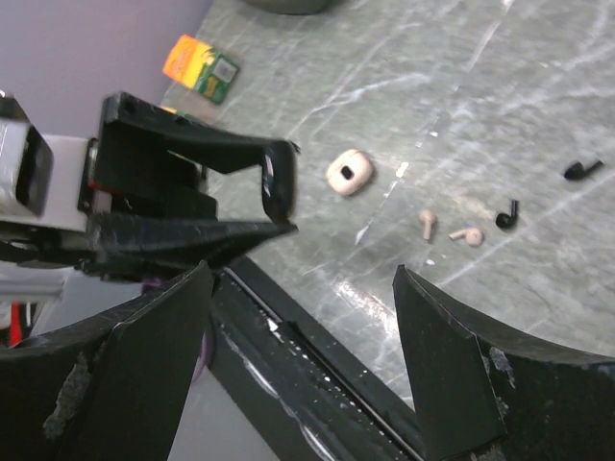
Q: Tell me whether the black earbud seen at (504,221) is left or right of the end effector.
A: right
